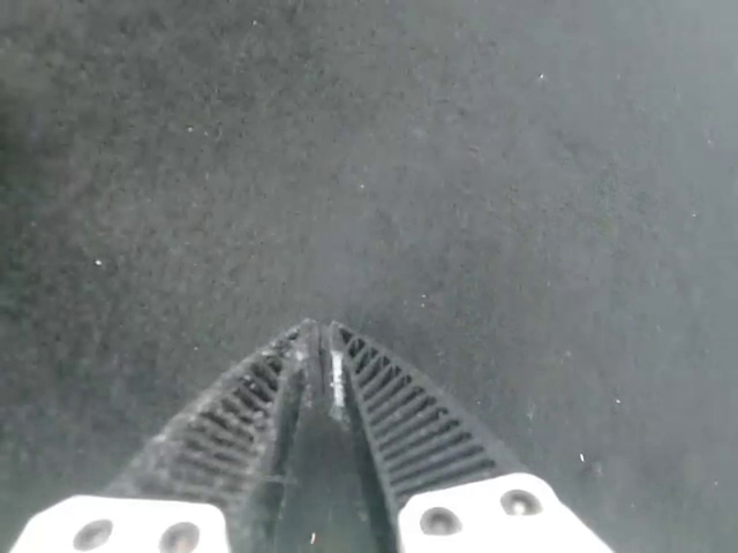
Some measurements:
Point (659, 366): less than 40 centimetres from camera? (yes/no) Answer: Yes
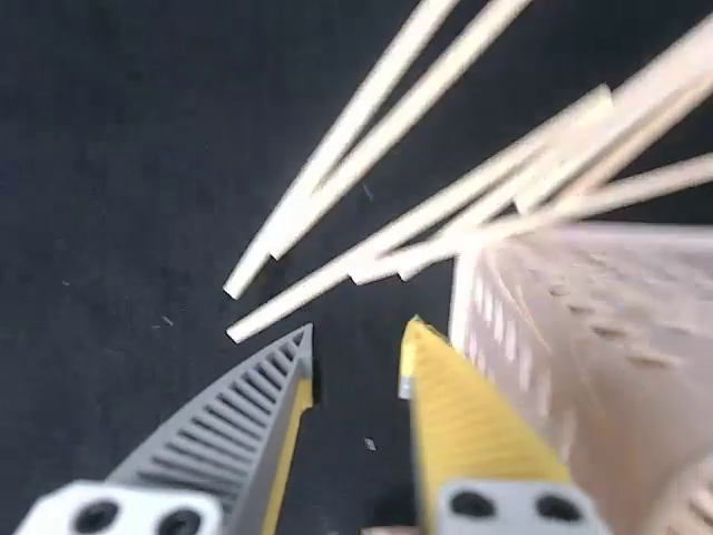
Point (636, 215): less than 8.9 centimetres from camera? (yes/no) Answer: No
